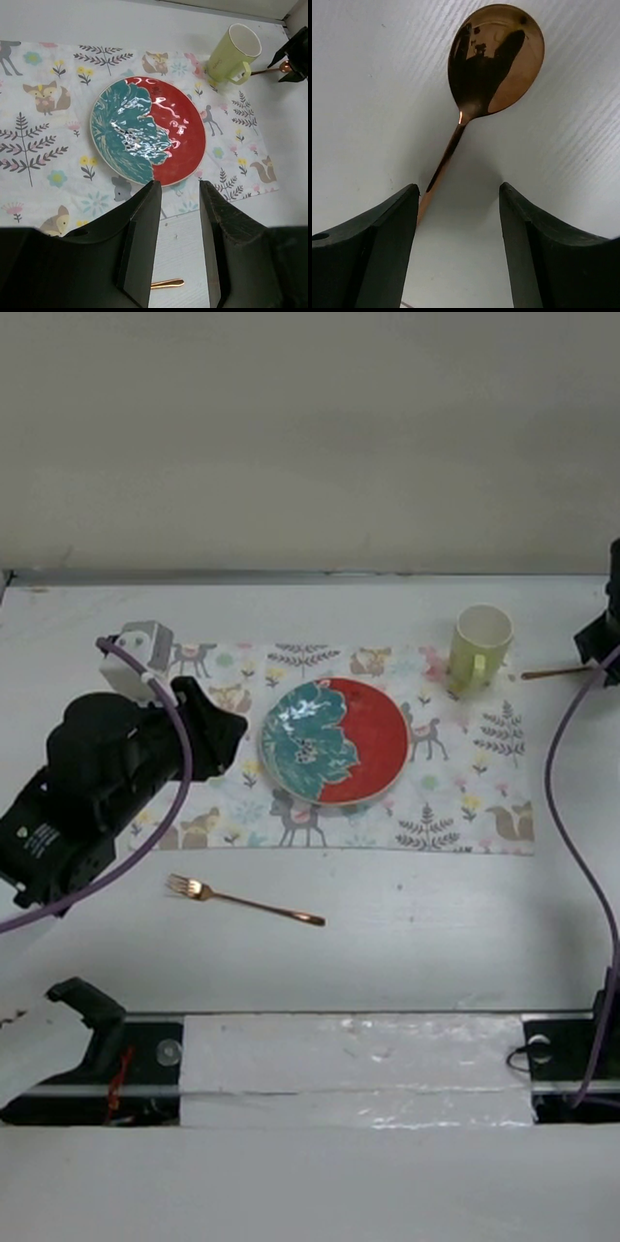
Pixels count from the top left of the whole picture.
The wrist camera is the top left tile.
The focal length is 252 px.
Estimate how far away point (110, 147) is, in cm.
41.5
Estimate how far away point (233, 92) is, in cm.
60.0
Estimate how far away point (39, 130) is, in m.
0.385
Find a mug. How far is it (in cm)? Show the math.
Pixel: (235, 54)
Edge pixels: (217, 45), (250, 67)
Apparent span = sqrt((250 - 217)^2 + (67 - 45)^2) = 40 px
Real span ≈ 8.5 cm
Distance from the camera = focal length * real span / apparent span = 252 * 8.5 / 40 = 53.5 cm
